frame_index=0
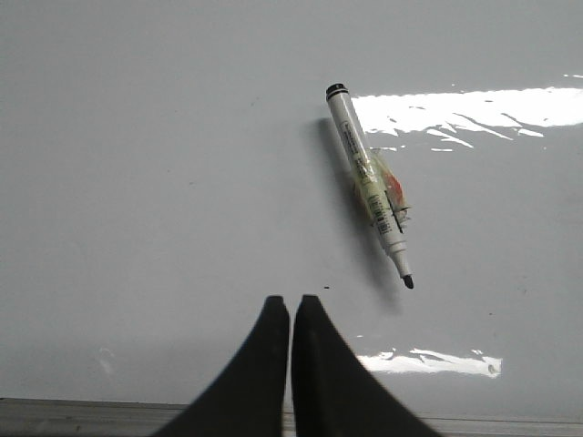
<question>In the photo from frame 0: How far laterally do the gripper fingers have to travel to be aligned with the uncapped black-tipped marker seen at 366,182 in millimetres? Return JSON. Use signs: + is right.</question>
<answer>{"right_mm": 47}</answer>
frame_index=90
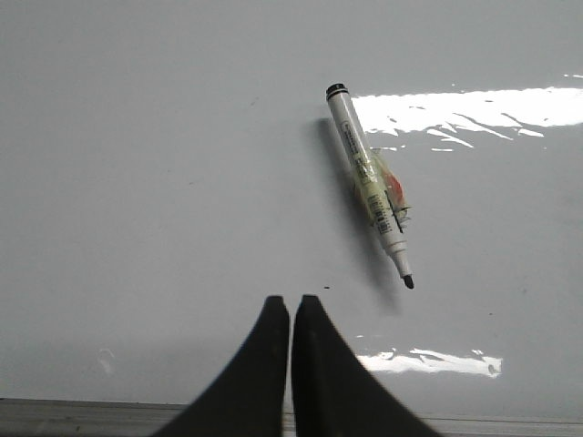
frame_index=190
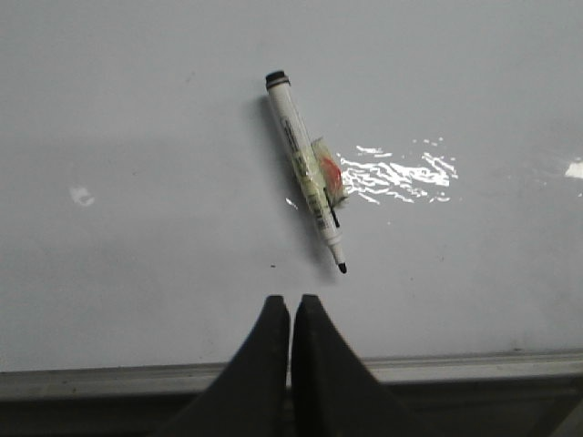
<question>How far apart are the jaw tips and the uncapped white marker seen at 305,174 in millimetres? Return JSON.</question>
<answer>{"estimate_mm": 166}</answer>
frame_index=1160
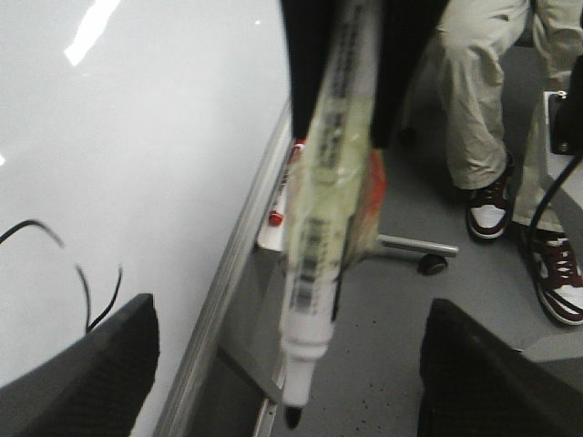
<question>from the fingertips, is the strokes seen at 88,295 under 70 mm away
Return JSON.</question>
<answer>{"estimate": false}</answer>
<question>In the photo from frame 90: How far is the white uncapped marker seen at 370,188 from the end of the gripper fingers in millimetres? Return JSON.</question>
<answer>{"estimate_mm": 163}</answer>
